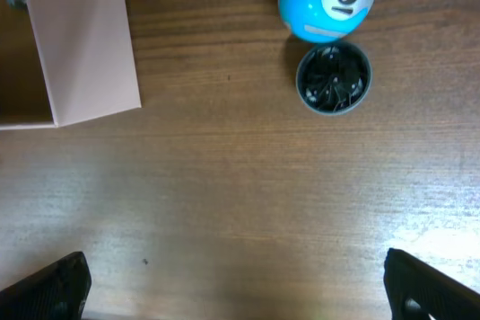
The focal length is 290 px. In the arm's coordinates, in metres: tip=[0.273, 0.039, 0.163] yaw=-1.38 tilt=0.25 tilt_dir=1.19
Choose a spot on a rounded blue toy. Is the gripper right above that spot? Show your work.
Rounded blue toy: at (319, 21)
Where the gripper would land: (271, 144)
Offset right in the image ≈ 0.029 m
Offset up in the image ≈ 0.091 m
Image right, in the arm's axes = (cos(yaw), sin(yaw)) = (cos(-1.38), sin(-1.38)) = (0.190, -0.982)
Image up, in the arm's axes = (-sin(yaw), cos(yaw)) = (0.982, 0.190)
Move = offset right * image right + offset up * image up = 0.029 * (0.190, -0.982) + 0.091 * (0.982, 0.190) = (0.095, -0.011) m
Goal = tip + move = (0.273, 0.039) + (0.095, -0.011) = (0.368, 0.028) m
Distance to move = sqrt(0.095^2 + (-0.011)^2) = 0.096 m
Lined up (within 0.02 m)? 0.096 >= 0.02, so no
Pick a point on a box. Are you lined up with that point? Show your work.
Box: at (65, 86)
Where the gripper would land: (271, 144)
Offset right in the image ≈ -0.127 m
Offset up in the image ≈ 0.052 m
Image right, in the arm's axes = (cos(yaw), sin(yaw)) = (cos(-1.38), sin(-1.38)) = (0.190, -0.982)
Image up, in the arm's axes = (-sin(yaw), cos(yaw)) = (0.982, 0.190)
Move = offset right * image right + offset up * image up = -0.127 * (0.190, -0.982) + 0.052 * (0.982, 0.190) = (0.027, 0.135) m
Goal = tip + move = (0.273, 0.039) + (0.027, 0.135) = (0.300, 0.174) m
Distance to move = sqrt(0.027^2 + 0.135^2) = 0.138 m
Lined up (within 0.02 m)? 0.138 >= 0.02, so no
